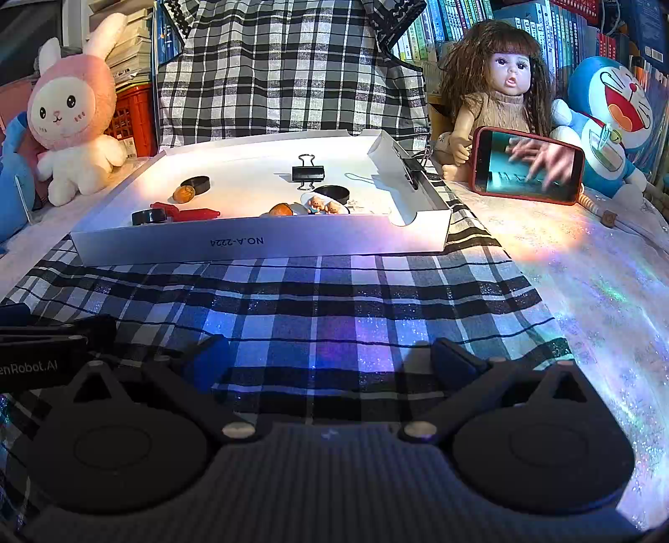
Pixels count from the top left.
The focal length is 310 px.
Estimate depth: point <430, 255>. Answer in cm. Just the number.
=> 21.6
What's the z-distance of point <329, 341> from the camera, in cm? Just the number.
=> 15.7
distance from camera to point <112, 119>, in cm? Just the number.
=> 40.6
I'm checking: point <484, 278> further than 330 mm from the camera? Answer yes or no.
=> No.
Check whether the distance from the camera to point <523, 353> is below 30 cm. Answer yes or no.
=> Yes.
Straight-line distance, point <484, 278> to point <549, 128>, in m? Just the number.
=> 0.308
